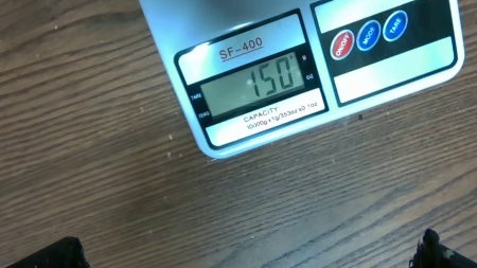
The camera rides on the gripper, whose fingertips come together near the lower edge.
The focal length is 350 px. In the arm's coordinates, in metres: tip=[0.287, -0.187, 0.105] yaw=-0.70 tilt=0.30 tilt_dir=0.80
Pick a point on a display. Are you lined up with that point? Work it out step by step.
Display: pixel (254, 81)
Spot straight below the gripper: (250, 162)
Error right in the picture ≈ 0.002 m
Error up in the picture ≈ 0.049 m
Picture right, in the arm's axes = (cos(yaw), sin(yaw)) = (cos(-0.70), sin(-0.70)) = (0.765, -0.644)
Picture up, in the arm's axes = (-sin(yaw), cos(yaw)) = (0.644, 0.765)
Move = error right × picture right + error up × picture up = 0.002 × (0.765, -0.644) + 0.049 × (0.644, 0.765) = (0.033, 0.036) m
New position = tip + move = (0.287, -0.187) + (0.033, 0.036) = (0.320, -0.151) m
Length of the move = √(0.033² + 0.036²) = 0.049 m
Lined up (within 0.02 m)? 0.049 ≥ 0.02, so no
